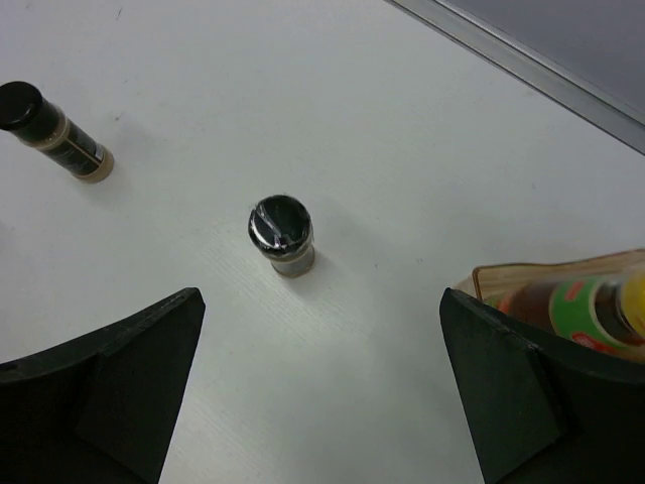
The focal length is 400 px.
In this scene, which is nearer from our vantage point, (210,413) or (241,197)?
(210,413)

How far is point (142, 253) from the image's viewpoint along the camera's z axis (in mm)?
359

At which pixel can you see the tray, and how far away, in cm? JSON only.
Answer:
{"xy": [504, 274], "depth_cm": 27.8}

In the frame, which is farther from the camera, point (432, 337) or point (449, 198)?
point (449, 198)

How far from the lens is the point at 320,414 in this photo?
12.52 inches

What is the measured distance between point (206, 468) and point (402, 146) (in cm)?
32.5

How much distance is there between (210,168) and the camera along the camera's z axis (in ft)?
1.245

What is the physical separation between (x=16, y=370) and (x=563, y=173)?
42.0cm

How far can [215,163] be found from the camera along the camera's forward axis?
38.1 cm

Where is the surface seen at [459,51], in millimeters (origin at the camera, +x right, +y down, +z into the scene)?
(145, -195, 407)

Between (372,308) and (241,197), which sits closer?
(372,308)

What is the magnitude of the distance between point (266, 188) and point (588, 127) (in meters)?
0.316

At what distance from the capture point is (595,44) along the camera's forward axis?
1.190 ft

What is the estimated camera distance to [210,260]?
35.5 centimetres

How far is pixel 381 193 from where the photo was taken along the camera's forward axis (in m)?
0.368

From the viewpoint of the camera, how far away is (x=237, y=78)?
15.99 inches

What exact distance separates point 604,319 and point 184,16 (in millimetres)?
467

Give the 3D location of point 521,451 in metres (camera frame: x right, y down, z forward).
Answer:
(0.045, 0.047, 0.087)
